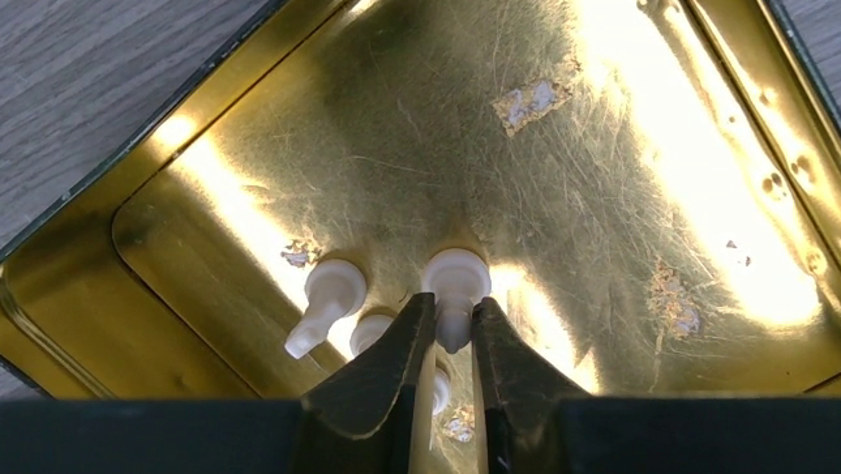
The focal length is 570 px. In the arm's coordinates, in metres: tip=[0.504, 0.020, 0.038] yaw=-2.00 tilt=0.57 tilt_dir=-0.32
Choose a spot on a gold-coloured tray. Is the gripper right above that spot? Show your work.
Gold-coloured tray: pixel (524, 92)
Spot straight below the gripper: (451, 307)
Gap right in the image: about 0.018 m
Gap up in the image: about 0.054 m
Image right, in the arm's axes = (cos(yaw), sin(yaw)) = (cos(-2.00), sin(-2.00)) = (-0.416, -0.909)
Image up, in the arm's axes = (-sin(yaw), cos(yaw)) = (0.909, -0.416)
Move = gap right * image right + gap up * image up = 0.018 * (-0.416, -0.909) + 0.054 * (0.909, -0.416) = (0.042, -0.039) m
Target = tip + move = (0.504, 0.020) + (0.042, -0.039) = (0.546, -0.019) m
Distance to move = sqrt(0.042^2 + (-0.039)^2) = 0.057 m
Lined up (within 0.02 m)? 0.057 >= 0.02, so no
